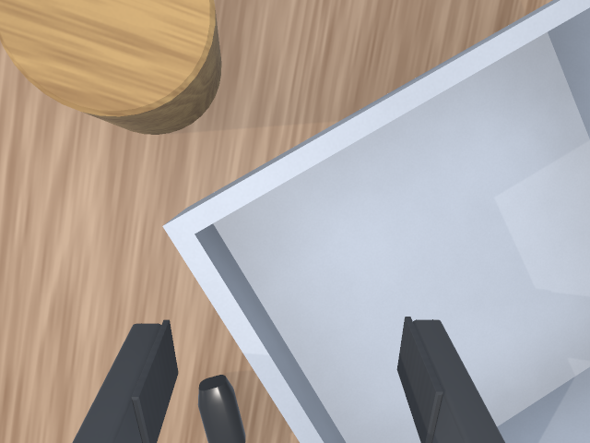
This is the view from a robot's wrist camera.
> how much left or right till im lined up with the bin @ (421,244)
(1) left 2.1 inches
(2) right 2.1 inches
2
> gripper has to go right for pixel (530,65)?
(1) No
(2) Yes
2
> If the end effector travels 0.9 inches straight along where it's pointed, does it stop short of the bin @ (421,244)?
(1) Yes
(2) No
1
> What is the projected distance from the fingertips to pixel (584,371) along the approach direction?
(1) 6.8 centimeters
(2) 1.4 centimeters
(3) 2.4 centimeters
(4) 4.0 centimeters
4
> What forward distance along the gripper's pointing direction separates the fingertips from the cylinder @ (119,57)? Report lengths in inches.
0.4 inches
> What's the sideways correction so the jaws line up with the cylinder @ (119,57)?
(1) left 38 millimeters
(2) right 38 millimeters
1
